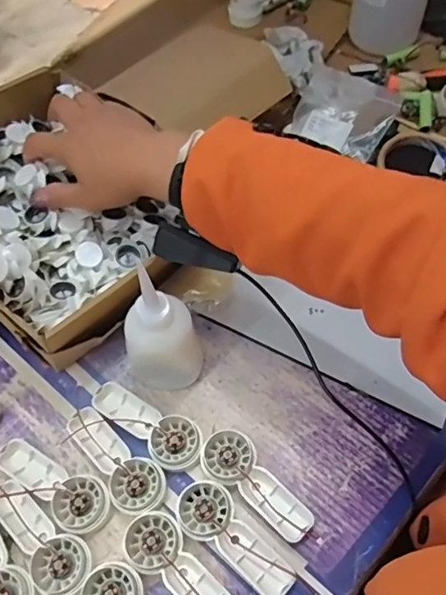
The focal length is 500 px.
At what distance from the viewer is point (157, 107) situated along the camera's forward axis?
68.8 cm

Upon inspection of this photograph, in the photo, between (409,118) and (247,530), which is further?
(409,118)

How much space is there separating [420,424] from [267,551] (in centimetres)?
17.5

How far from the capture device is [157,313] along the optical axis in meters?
0.386

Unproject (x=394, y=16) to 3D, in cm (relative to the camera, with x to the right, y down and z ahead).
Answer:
(21.7, -34.5, 67.5)

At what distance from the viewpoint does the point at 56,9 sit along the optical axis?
2.758 ft

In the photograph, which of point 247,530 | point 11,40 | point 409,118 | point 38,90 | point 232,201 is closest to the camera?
point 232,201

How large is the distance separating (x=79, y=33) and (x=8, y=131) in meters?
0.382

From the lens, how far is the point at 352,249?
0.308 meters

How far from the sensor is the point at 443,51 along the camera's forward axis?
0.710m

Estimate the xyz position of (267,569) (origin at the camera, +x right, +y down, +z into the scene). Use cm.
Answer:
(3.6, 21.9, 37.4)

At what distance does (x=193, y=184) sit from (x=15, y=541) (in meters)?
0.318

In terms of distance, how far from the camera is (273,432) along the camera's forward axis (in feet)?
1.449

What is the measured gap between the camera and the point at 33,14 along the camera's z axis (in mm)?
840

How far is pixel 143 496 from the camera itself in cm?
40.7

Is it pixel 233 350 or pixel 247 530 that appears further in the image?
pixel 233 350

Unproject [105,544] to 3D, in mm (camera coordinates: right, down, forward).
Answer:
(-99, 210, 400)

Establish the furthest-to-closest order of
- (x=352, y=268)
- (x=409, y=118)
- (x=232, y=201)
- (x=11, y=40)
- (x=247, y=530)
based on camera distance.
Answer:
(x=11, y=40), (x=409, y=118), (x=247, y=530), (x=232, y=201), (x=352, y=268)

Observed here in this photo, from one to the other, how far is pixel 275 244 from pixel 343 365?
173 millimetres

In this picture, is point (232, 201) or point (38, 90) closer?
point (232, 201)

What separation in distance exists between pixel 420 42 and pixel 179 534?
0.687m

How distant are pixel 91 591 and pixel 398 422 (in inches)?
11.65

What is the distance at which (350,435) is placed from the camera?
435mm
